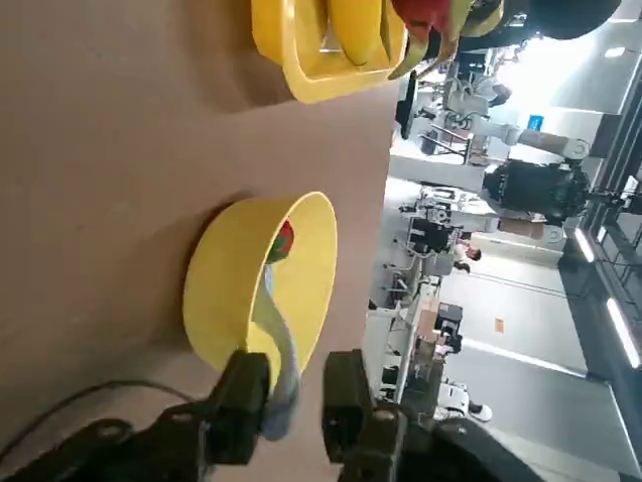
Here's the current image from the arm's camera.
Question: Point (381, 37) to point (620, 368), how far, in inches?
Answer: 252.9 inches

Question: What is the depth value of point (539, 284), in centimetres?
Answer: 678.1 centimetres

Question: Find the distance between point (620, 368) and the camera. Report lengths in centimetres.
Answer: 504.5 centimetres

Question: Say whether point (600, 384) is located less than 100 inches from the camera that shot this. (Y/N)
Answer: N

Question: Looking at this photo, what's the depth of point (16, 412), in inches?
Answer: 5.1 inches

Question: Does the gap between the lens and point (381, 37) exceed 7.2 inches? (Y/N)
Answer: Y

